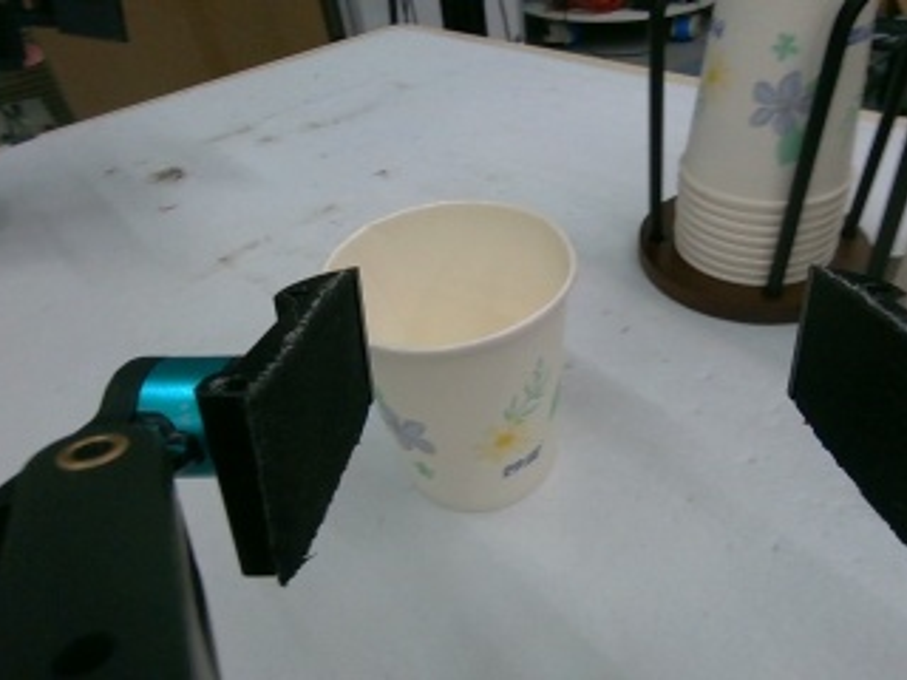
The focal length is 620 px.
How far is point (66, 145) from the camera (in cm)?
49.1
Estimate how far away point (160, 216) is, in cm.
38.3
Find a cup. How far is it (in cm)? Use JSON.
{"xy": [463, 264], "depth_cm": 20.1}
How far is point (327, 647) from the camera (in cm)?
17.2
